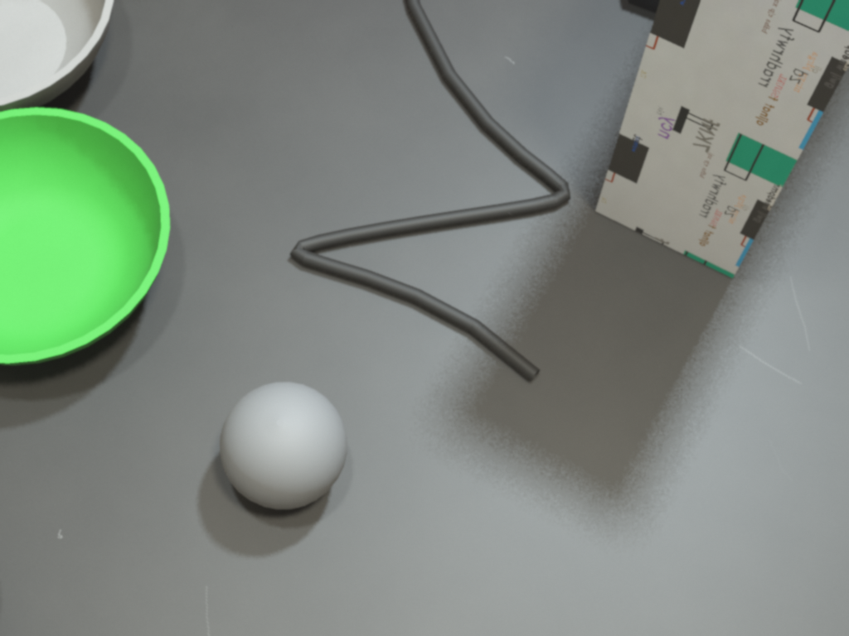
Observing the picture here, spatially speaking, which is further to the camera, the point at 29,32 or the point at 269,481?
the point at 29,32

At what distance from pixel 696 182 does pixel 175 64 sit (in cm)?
21.7

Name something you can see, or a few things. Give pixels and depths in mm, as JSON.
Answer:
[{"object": "ball", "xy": [283, 445], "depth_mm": 420}]

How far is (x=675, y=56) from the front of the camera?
41.2 centimetres

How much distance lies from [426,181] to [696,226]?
0.11 meters

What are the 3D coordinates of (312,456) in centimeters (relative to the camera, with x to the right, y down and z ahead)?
(-3.6, 4.5, 42.3)

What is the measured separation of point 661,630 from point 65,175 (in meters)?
0.27

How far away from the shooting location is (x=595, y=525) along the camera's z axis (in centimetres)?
45.6

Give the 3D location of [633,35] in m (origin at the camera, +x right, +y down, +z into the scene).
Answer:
(0.087, -0.118, 0.547)

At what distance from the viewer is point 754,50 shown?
1.285 ft

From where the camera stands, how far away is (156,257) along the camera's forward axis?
0.46 meters

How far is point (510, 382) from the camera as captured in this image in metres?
0.48

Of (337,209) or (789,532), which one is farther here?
(337,209)

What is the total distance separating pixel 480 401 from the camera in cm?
47.4

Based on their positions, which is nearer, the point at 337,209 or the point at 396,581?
the point at 396,581

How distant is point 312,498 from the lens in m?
0.43

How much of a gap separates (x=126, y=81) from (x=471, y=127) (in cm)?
14.0

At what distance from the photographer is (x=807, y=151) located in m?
0.53
